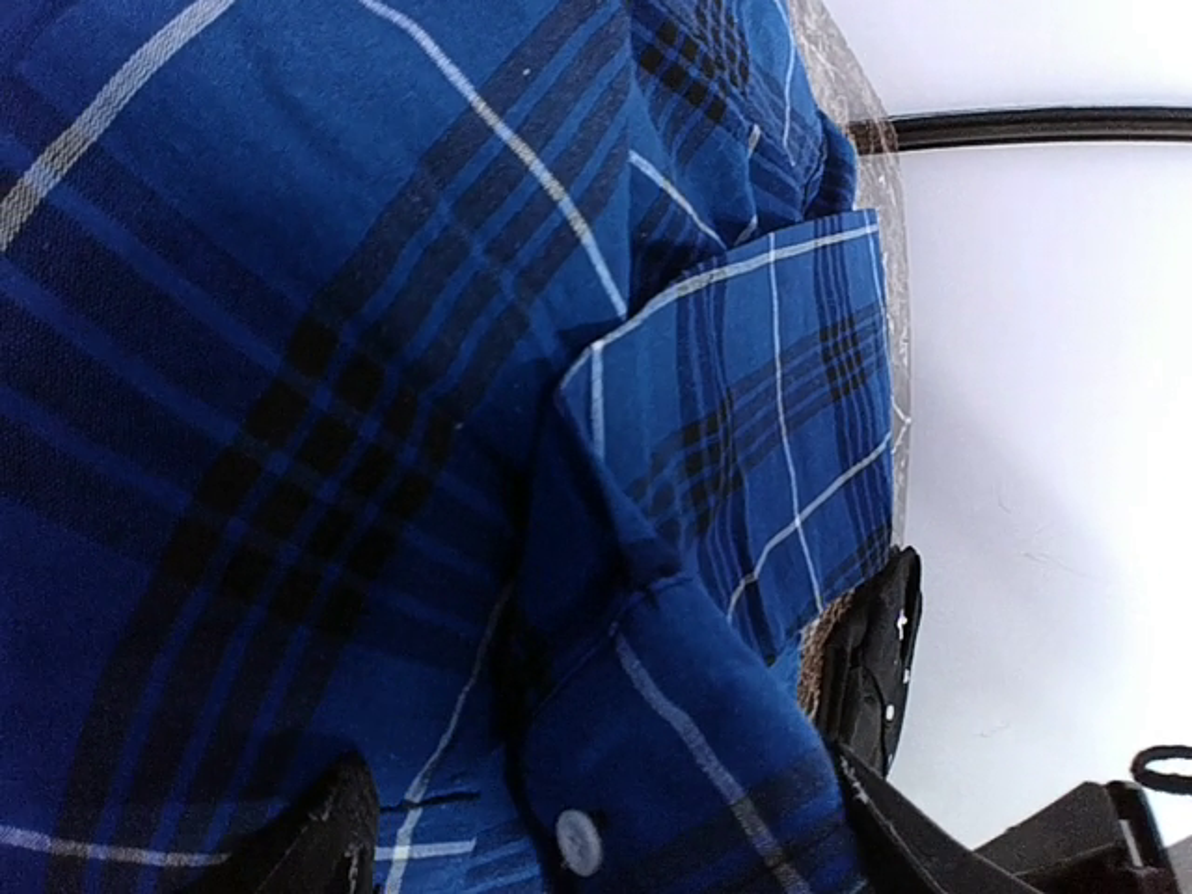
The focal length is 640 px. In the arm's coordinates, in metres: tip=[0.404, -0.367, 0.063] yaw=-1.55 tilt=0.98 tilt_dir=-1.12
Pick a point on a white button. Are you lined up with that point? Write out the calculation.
White button: pixel (578, 837)
Spot straight below the gripper: (595, 787)
Offset right in the image ≈ -0.007 m
Offset up in the image ≈ -0.005 m
Image right, in the arm's axes = (cos(yaw), sin(yaw)) = (cos(-1.55), sin(-1.55)) = (0.021, -1.000)
Image up, in the arm's axes = (-sin(yaw), cos(yaw)) = (1.000, 0.021)
Move = offset right · image right + offset up · image up = -0.007 · (0.021, -1.000) + (-0.005) · (1.000, 0.021) = (-0.005, 0.007) m
Goal = tip + move = (0.404, -0.367) + (-0.005, 0.007) = (0.399, -0.360) m
Length of the move = √((-0.005)² + 0.007²) = 0.009 m
Lined up (within 0.02 m)? 0.009 < 0.02, so yes
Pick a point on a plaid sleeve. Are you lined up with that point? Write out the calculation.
Plaid sleeve: pixel (714, 479)
Spot straight below the gripper: (595, 787)
Offset right in the image ≈ 0.102 m
Offset up in the image ≈ 0.038 m
Image right, in the arm's axes = (cos(yaw), sin(yaw)) = (cos(-1.55), sin(-1.55)) = (0.021, -1.000)
Image up, in the arm's axes = (-sin(yaw), cos(yaw)) = (1.000, 0.021)
Move = offset right · image right + offset up · image up = 0.102 · (0.021, -1.000) + 0.038 · (1.000, 0.021) = (0.040, -0.101) m
Goal = tip + move = (0.404, -0.367) + (0.040, -0.101) = (0.444, -0.468) m
Length of the move = √(0.040² + (-0.101)²) = 0.109 m
Lined up (within 0.02 m)? 0.109 ≥ 0.02, so no
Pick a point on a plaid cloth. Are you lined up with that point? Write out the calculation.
Plaid cloth: pixel (444, 382)
Spot straight below the gripper: (595, 787)
Offset right in the image ≈ -0.009 m
Offset up in the image ≈ 0.064 m
Image right, in the arm's axes = (cos(yaw), sin(yaw)) = (cos(-1.55), sin(-1.55)) = (0.021, -1.000)
Image up, in the arm's axes = (-sin(yaw), cos(yaw)) = (1.000, 0.021)
Move = offset right · image right + offset up · image up = -0.009 · (0.021, -1.000) + 0.064 · (1.000, 0.021) = (0.064, 0.010) m
Goal = tip + move = (0.404, -0.367) + (0.064, 0.010) = (0.468, -0.357) m
Length of the move = √(0.064² + 0.010²) = 0.065 m
Lined up (within 0.02 m)? 0.065 ≥ 0.02, so no
